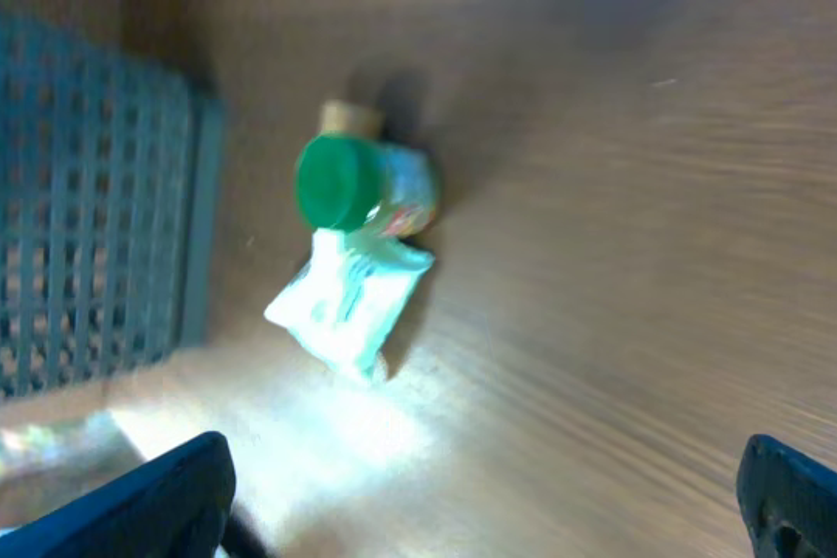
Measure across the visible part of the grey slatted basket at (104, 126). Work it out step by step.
True span ≈ 34.3 cm
Opposite edges: (106, 50), (106, 375)
Span in pixels = 375 - 50 = 325 px
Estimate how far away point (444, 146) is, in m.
0.382
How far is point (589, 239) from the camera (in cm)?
31.1
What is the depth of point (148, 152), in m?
0.528
